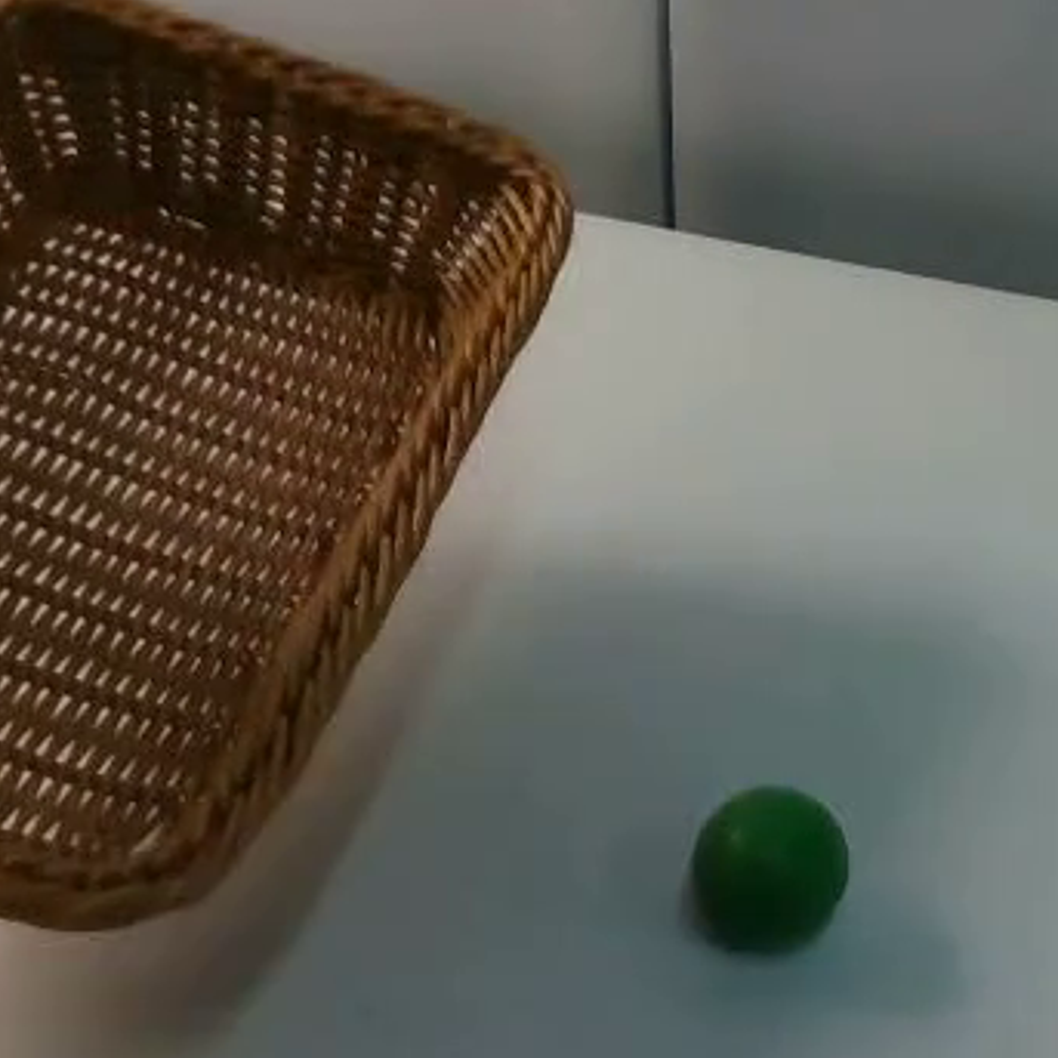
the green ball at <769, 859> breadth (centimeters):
4.3
